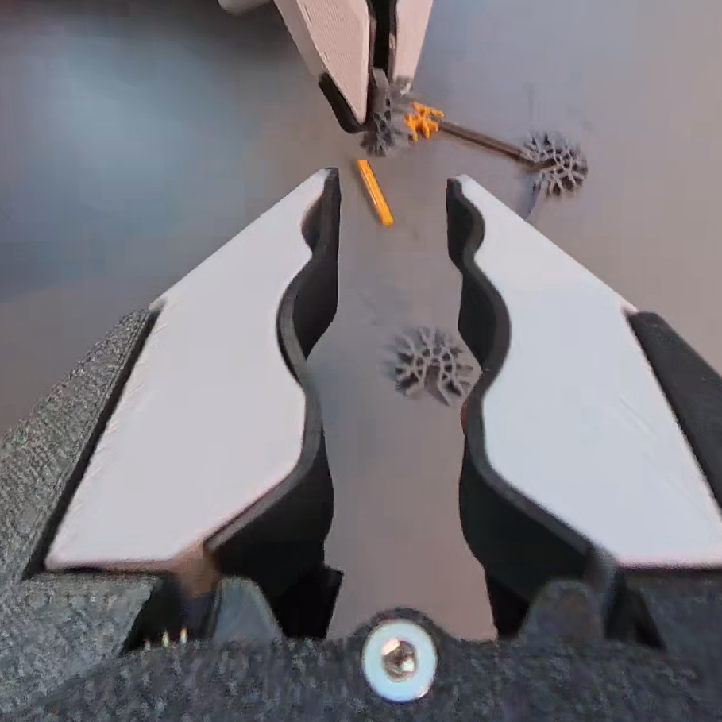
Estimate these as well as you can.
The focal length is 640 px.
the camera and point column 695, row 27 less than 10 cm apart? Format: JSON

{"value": false}

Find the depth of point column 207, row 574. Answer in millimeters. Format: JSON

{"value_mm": 69}

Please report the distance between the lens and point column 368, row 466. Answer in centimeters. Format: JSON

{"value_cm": 18.5}

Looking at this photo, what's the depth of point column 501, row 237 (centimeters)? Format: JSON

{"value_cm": 10.9}

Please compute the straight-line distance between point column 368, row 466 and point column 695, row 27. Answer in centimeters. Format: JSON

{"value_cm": 19.9}

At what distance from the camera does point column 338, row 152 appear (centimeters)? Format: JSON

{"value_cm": 21.5}

